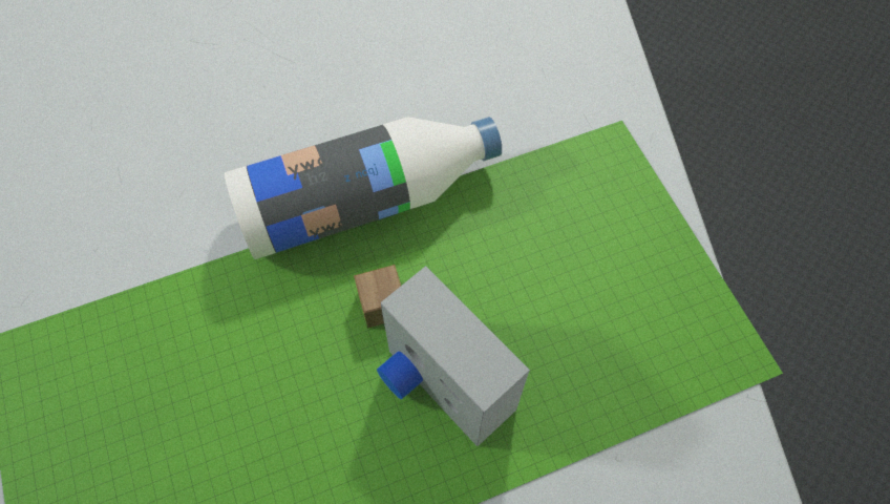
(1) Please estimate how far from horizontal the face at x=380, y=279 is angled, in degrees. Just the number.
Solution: 0
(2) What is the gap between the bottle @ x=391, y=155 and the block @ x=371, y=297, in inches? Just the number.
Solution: 1.5
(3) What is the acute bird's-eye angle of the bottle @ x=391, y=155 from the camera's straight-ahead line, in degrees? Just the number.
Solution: 69
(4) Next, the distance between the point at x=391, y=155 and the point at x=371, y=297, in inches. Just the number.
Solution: 3.8
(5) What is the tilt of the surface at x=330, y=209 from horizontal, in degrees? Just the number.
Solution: 59
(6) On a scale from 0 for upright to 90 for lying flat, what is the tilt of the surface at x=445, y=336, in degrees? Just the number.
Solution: 90
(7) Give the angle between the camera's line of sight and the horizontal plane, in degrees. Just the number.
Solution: 63
